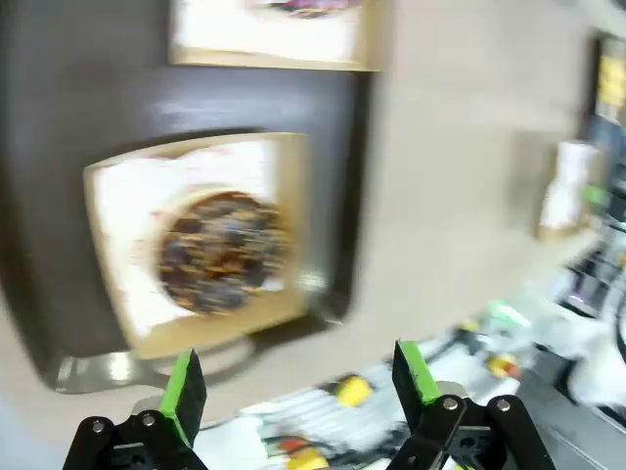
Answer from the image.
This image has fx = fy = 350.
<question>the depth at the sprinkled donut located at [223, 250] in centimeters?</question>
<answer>23.7 centimetres</answer>
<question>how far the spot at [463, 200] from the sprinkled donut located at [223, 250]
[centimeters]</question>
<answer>29.2 centimetres</answer>
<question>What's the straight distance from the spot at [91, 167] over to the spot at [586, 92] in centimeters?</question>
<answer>74.3 centimetres</answer>
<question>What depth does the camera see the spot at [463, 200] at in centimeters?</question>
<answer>39.1 centimetres</answer>
